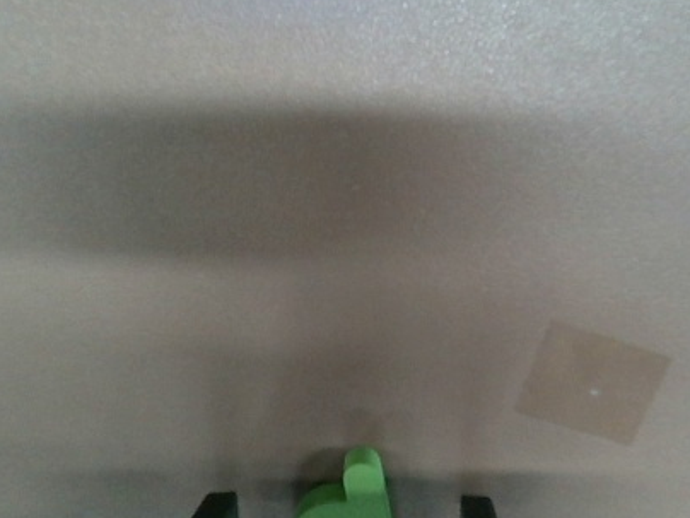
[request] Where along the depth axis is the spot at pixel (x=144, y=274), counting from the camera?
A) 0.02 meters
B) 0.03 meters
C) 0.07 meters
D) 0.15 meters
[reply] D
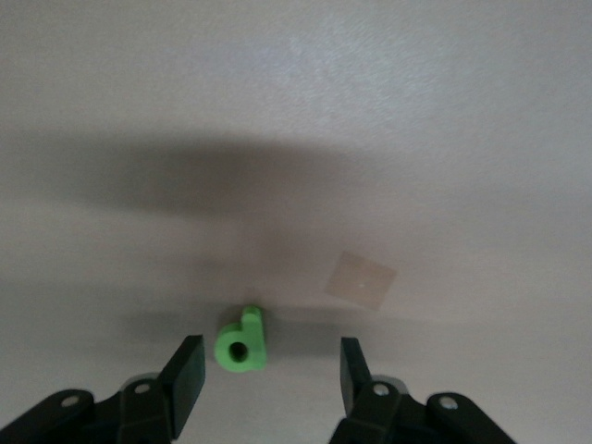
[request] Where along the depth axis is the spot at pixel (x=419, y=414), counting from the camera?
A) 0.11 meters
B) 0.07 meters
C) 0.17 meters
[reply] A
